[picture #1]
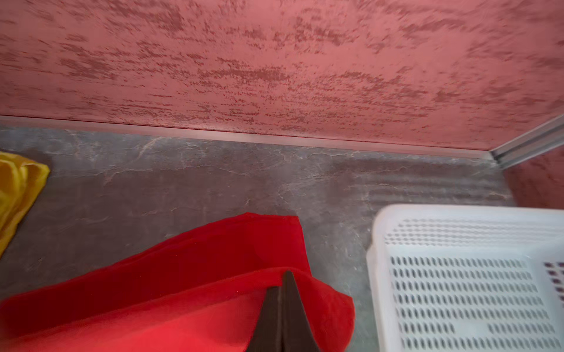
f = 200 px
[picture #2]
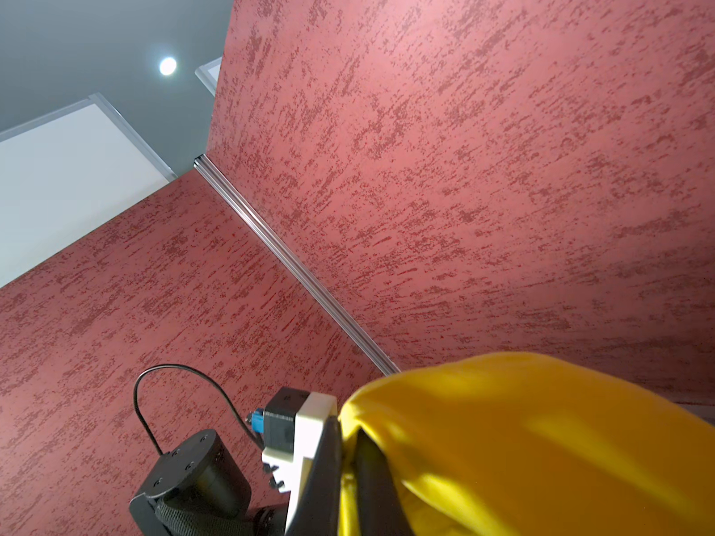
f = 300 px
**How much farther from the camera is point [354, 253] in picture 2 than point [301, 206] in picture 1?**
0.416 meters

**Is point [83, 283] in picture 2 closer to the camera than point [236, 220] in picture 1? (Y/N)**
N

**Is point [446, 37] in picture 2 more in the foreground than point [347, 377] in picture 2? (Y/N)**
Y

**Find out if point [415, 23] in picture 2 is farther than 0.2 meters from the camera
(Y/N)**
Y

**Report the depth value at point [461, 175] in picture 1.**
0.382 meters

